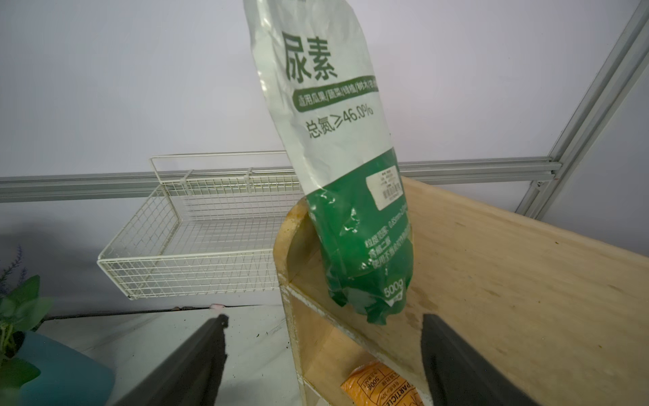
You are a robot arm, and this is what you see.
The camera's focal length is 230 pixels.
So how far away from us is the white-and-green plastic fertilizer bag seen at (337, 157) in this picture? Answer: 12.6 centimeters
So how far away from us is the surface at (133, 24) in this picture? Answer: 27.9 centimeters
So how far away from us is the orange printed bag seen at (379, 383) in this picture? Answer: 27.3 centimeters
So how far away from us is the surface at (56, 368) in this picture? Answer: 38.9 centimeters
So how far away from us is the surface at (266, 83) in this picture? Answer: 10.8 centimeters
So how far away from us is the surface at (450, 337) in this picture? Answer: 7.7 centimeters
